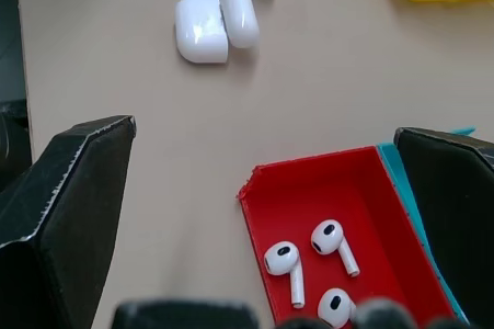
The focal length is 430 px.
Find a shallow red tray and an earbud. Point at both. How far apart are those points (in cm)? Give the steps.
Shallow red tray: pixel (345, 186), depth ≈ 24.7 cm
Earbud: pixel (328, 239), depth ≈ 21.7 cm
Gap across the image ≈ 2.7 cm
Depth gap = 24.7 - 21.7 = 3.0 cm
Distance = √(gap across the image² + depth gap²) = √(2.7² + 3.0²) = 4.0 cm
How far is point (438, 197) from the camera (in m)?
0.083
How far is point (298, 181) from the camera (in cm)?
23.4
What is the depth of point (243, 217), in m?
0.228
